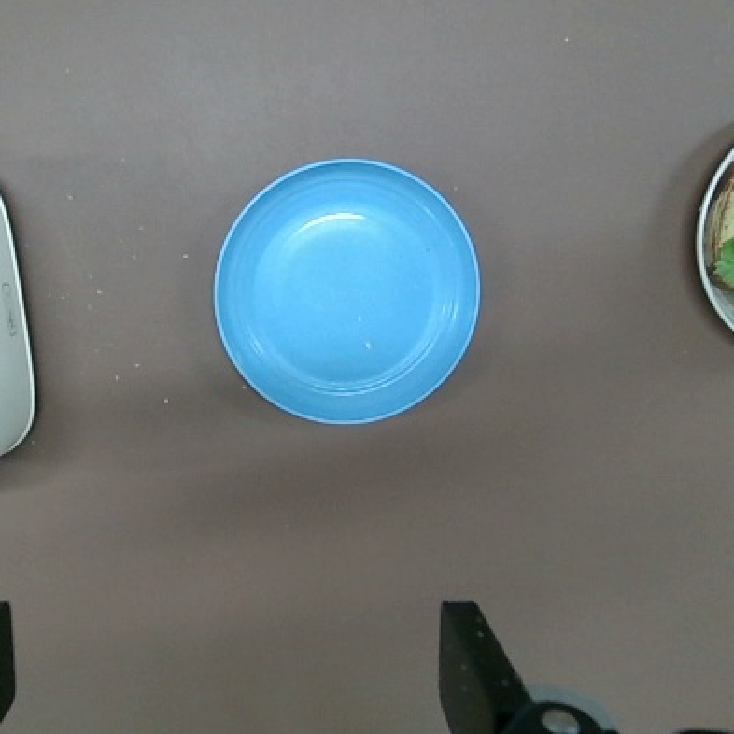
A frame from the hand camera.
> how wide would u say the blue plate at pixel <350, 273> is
19.8 cm.
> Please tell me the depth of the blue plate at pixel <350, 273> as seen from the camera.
55.4 cm.
